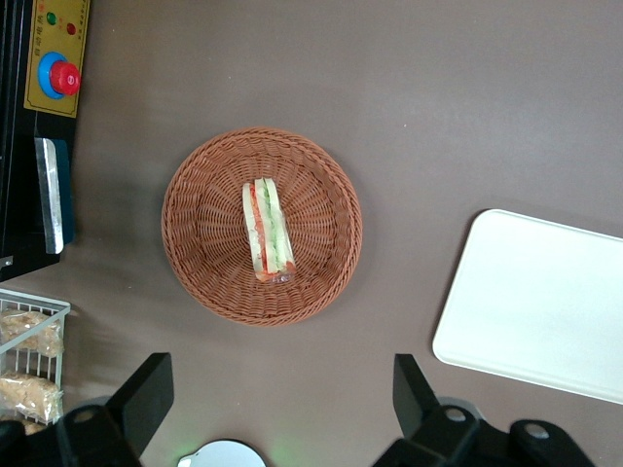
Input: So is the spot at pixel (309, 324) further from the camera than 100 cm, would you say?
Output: No.
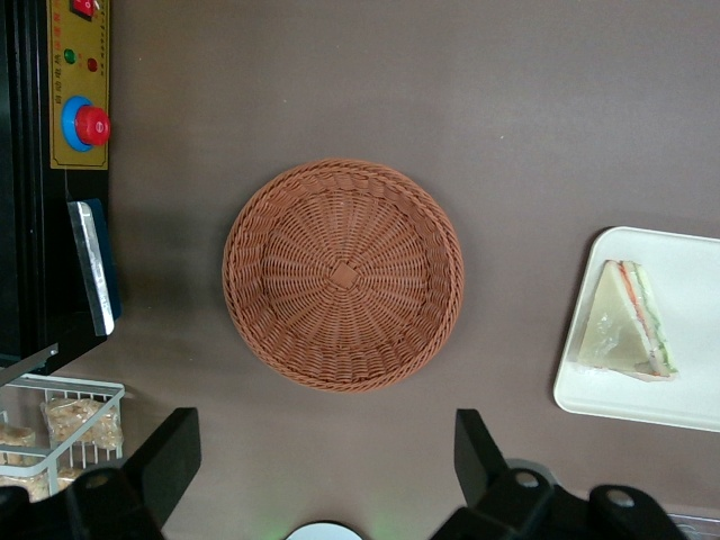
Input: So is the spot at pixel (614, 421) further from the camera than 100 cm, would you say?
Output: No.
